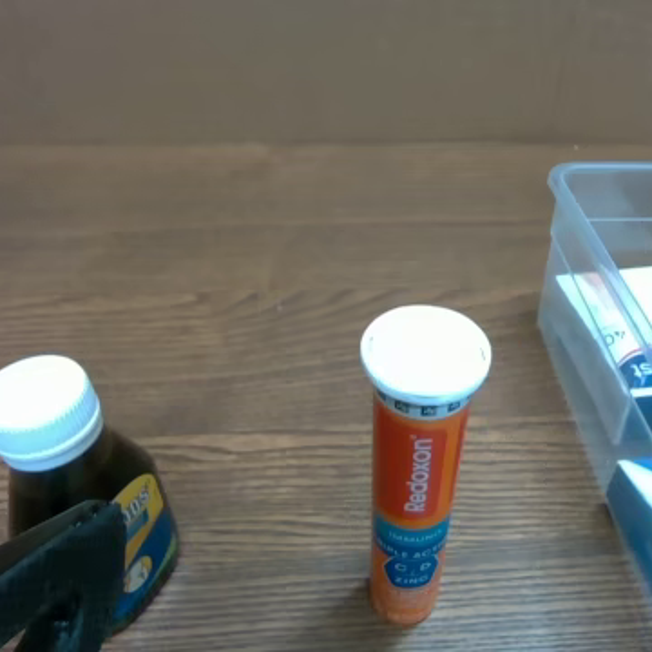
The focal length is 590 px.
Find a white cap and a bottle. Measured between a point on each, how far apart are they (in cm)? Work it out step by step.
White cap: pixel (37, 404), depth ≈ 16.5 cm
Bottle: pixel (73, 460), depth ≈ 17.5 cm
Gap across the image ≈ 1.9 cm
Depth gap = 17.5 - 16.5 = 1.0 cm
Straight-line distance = √(gap across the image² + depth gap²) = √(1.9² + 1.0²) = 2.1 cm
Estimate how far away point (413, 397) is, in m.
0.138
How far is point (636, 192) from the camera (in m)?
0.335
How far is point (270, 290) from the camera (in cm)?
39.3
